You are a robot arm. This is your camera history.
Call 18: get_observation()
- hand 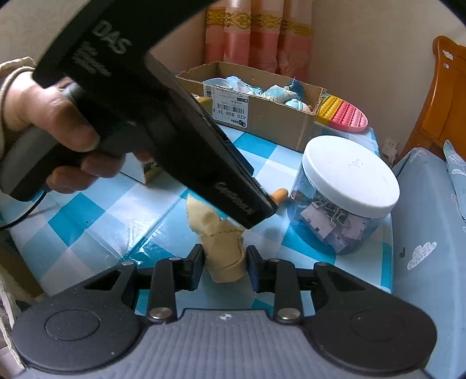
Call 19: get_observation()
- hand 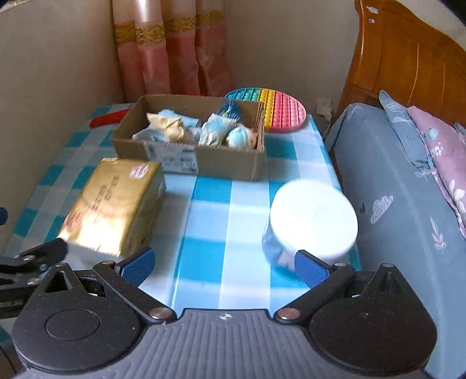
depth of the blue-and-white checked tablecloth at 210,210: 29.5 cm
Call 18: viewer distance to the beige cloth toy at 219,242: 12.4 cm
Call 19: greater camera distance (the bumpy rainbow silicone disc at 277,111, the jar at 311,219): the bumpy rainbow silicone disc
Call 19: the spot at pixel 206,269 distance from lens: 24.2 cm
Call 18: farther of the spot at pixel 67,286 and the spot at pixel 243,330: the spot at pixel 67,286
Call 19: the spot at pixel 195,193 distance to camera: 31.2 cm
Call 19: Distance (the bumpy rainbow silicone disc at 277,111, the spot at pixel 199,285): 39.7 cm
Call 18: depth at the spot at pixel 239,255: 12.5 cm
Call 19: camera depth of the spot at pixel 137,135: 31.3 cm
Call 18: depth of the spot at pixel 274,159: 27.9 cm
